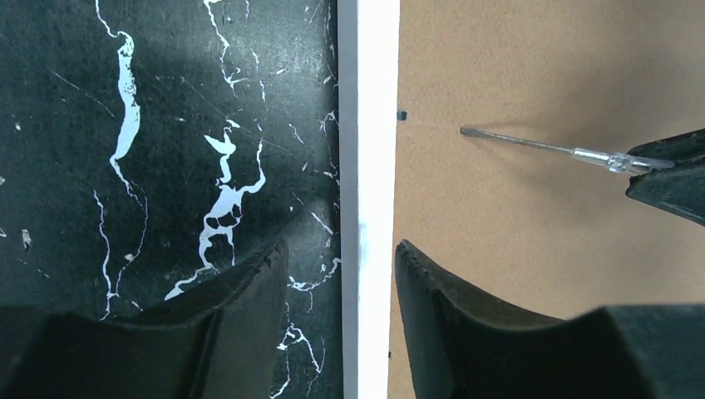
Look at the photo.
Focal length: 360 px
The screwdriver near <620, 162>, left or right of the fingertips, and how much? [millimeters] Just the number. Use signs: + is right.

+125

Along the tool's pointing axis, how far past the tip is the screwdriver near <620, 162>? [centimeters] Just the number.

3.4

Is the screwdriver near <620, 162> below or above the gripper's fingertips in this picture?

above

